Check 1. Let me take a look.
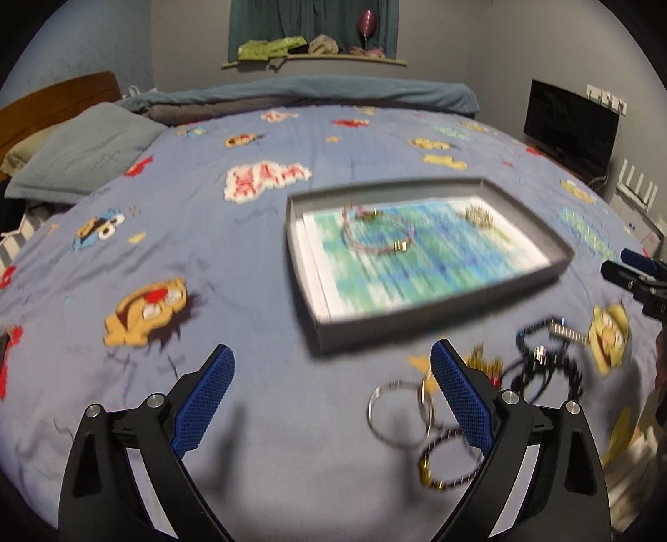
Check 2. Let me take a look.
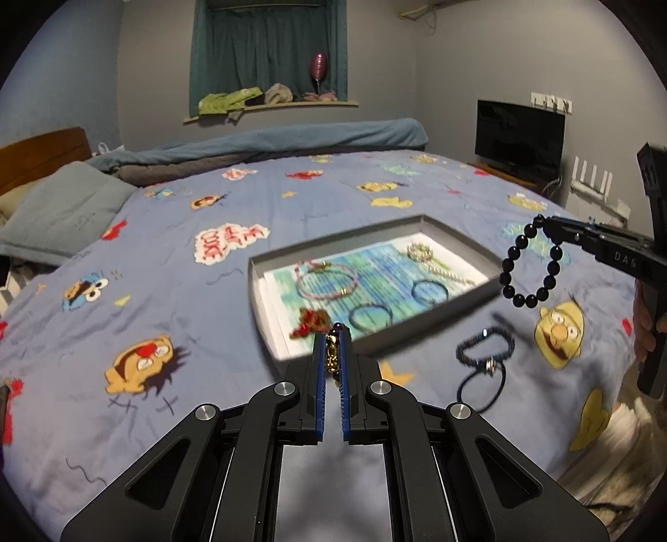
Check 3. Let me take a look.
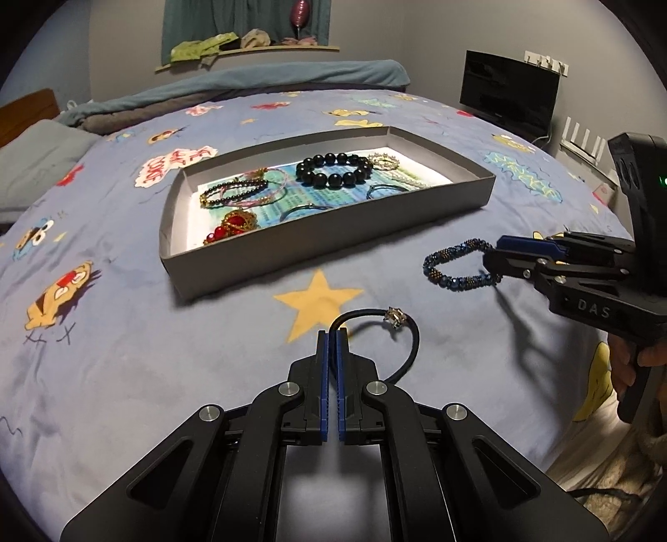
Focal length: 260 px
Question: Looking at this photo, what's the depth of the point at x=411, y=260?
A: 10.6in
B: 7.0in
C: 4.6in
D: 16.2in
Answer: B

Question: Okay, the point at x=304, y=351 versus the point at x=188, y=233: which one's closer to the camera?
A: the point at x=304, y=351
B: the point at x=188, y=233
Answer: A

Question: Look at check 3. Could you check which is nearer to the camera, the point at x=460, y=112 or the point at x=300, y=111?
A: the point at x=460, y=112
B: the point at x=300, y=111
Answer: B

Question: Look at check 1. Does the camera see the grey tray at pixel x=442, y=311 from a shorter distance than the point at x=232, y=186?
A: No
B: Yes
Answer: B

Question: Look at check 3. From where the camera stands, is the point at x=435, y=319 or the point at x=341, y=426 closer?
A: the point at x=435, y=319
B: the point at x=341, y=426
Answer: B

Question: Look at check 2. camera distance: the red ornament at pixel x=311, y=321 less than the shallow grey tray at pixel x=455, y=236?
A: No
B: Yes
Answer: B

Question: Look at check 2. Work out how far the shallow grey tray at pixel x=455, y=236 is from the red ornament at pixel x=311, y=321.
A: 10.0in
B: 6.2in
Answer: A

